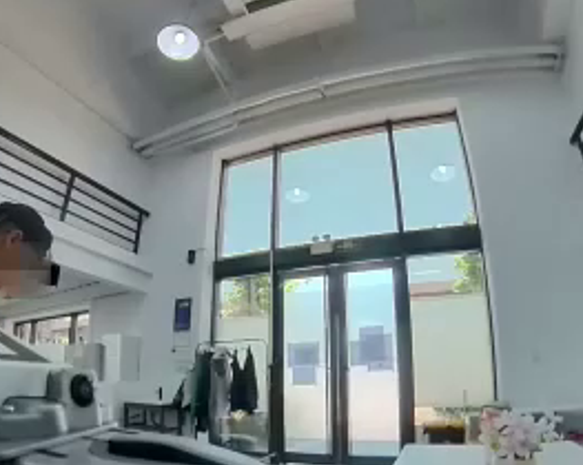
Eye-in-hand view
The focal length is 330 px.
Let me know the depth of the spot at (x=424, y=304). In feet, please. Approximately 11.5 feet
How far is the spot at (x=107, y=255) from me, looking through this camera? In feet, please. Approximately 13.7 feet
Which is farther from the spot the photo was taken from, the spot at (x=382, y=271) or the spot at (x=127, y=65)? The spot at (x=127, y=65)
Work out how far the spot at (x=400, y=337) is from the spot at (x=56, y=131). In feet, please. Approximately 15.9 feet
Is the spot at (x=353, y=233) further away from the camera than the spot at (x=400, y=337)? Yes
How long would a straight line from the spot at (x=382, y=271) to the spot at (x=353, y=233) be? In feet, please. Approximately 2.0 feet
